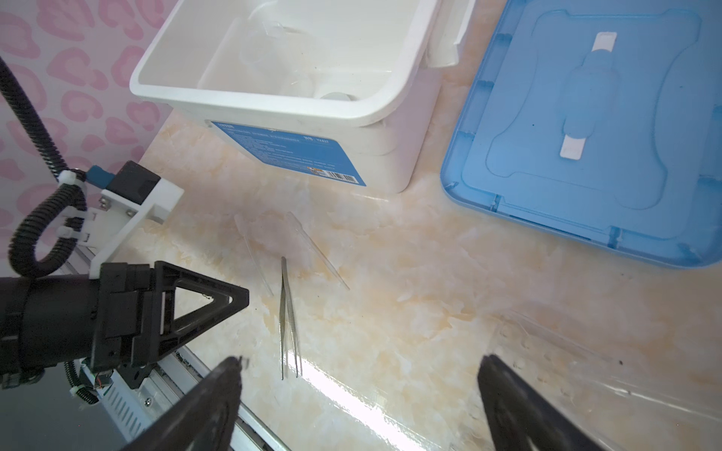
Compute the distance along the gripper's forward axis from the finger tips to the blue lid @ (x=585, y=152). About 20.9 centimeters along the axis.
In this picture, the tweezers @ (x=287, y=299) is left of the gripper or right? Left, that's it.
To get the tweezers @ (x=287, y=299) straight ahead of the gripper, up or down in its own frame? Shift down.
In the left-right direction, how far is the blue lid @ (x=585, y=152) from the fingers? Something like 24.4 centimeters to the right.
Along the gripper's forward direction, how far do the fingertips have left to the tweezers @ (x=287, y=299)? Around 19.5 centimeters forward.
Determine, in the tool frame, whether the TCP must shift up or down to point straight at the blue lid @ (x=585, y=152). Go up.
